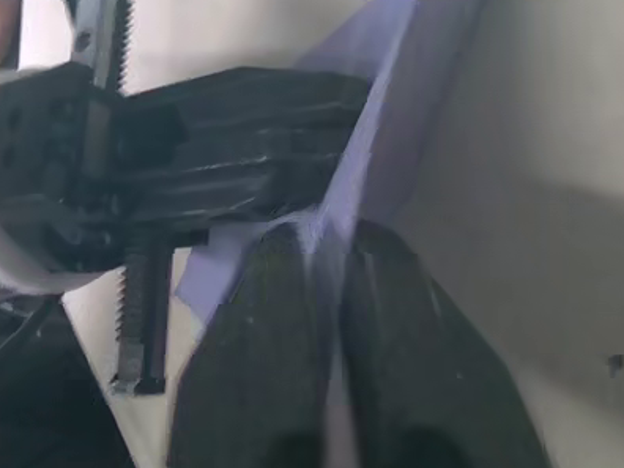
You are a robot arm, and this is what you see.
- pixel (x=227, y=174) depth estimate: 128 millimeters.
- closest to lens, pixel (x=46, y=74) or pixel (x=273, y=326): Pixel (x=273, y=326).
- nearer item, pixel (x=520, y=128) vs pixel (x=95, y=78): Pixel (x=520, y=128).
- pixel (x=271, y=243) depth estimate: 83 millimeters.
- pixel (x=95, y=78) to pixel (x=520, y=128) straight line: 109 millimeters.
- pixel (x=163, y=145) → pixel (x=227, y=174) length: 23 millimeters.
